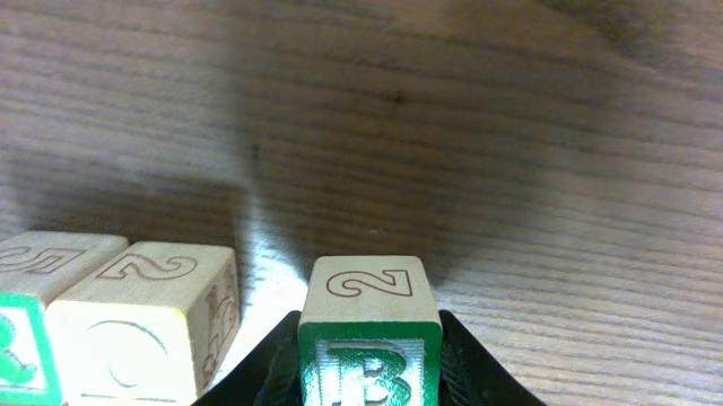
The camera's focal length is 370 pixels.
Distance and direction, both horizontal and vertical, from the gripper's aim to the bare-wood cube located at (x=144, y=320)?

4.6 centimetres to the left, 1.6 centimetres up.

Does the green block located at (x=28, y=376) appear on the left or right relative to the tool tip?

Left.

